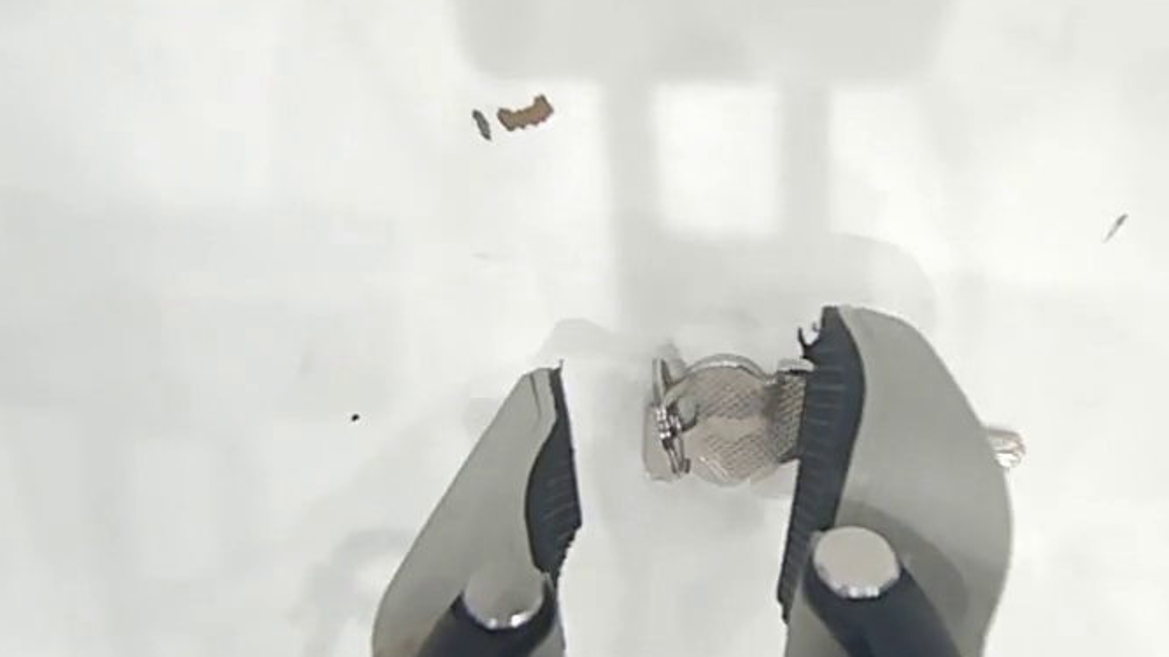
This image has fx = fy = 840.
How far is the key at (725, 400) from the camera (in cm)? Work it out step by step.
True span ≈ 2.3 cm
Opposite edges: (717, 485), (730, 354)
Span in the image = √((730 - 717)² + (485 - 354)²) = 132 px
Distance = focal length × true span / span in the image = 840 × 2.3 / 132 = 14.6 cm
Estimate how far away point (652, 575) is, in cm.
15.9
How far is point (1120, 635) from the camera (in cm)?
15.7
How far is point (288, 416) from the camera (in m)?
0.151
